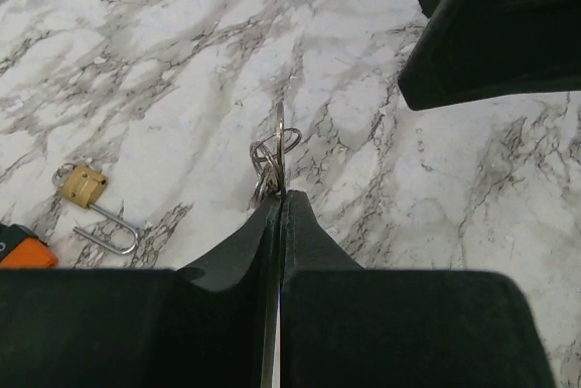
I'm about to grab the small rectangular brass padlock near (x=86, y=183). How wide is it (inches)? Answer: 1.2 in
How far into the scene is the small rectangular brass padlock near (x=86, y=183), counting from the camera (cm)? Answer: 31.8 cm
